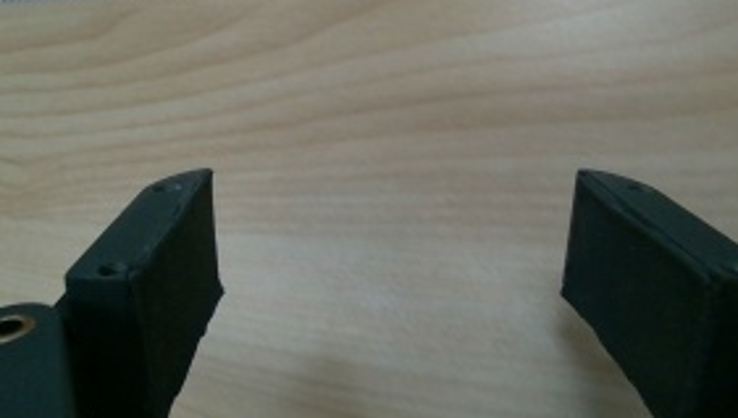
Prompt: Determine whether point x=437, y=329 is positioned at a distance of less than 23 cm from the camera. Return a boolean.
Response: true

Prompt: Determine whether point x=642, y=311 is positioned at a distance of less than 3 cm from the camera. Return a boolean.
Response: false

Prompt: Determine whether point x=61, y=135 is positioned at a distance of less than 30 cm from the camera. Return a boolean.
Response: true

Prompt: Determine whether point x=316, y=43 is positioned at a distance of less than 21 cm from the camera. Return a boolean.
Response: true

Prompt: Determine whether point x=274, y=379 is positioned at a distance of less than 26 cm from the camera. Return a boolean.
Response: true

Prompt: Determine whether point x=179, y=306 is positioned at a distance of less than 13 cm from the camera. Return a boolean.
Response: true

